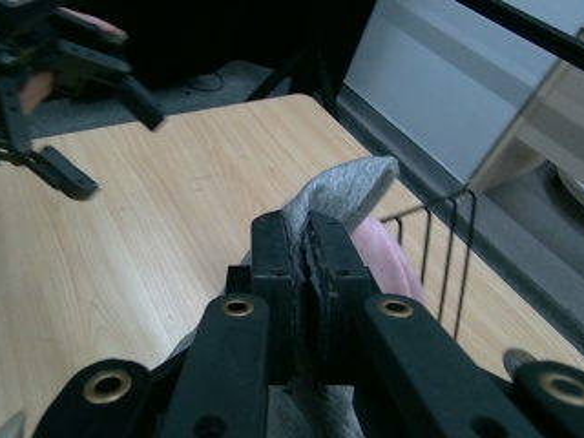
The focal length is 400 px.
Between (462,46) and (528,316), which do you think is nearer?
(528,316)

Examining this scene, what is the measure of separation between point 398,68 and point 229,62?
0.70 metres

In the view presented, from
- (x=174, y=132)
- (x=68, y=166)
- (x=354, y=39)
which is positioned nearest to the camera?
(x=68, y=166)

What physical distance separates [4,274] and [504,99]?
1.46 m

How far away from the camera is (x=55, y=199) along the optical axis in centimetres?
45.7

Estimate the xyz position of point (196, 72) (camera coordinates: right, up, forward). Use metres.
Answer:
(-0.395, 0.603, 1.598)

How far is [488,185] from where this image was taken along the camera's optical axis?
164.3 cm

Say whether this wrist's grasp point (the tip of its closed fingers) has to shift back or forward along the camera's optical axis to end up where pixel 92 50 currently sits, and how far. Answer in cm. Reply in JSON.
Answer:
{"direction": "forward", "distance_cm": 15.6}

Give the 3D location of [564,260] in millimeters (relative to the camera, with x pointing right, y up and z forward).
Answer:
(978, -148, 1504)

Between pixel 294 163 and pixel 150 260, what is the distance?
0.27m

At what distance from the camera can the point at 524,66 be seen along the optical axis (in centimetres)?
128.1

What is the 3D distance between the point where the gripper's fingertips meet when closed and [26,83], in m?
0.23

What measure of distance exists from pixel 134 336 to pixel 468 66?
1448mm

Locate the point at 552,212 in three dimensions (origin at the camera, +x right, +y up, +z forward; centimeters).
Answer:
(104.3, 2.6, 167.9)

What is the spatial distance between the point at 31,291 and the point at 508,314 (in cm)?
54.0

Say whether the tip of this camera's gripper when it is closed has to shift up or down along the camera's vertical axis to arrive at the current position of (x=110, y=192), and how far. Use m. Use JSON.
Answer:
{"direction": "up", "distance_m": 0.040}

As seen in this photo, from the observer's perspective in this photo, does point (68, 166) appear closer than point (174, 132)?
Yes

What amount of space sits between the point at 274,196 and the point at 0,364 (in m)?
0.36

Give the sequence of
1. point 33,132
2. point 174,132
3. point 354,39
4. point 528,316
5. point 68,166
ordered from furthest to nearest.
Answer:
point 354,39 > point 33,132 > point 174,132 > point 528,316 > point 68,166

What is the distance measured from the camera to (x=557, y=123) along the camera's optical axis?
128.4 centimetres

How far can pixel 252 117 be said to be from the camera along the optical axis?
66.0cm

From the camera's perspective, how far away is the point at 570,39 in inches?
36.00

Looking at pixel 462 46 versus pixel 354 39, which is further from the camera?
pixel 354 39

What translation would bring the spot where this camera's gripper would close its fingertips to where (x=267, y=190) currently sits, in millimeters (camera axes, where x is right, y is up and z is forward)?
(-35, 46, 439)

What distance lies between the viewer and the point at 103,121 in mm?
1470

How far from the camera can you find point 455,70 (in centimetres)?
146.3

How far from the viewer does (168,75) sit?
1.54 meters
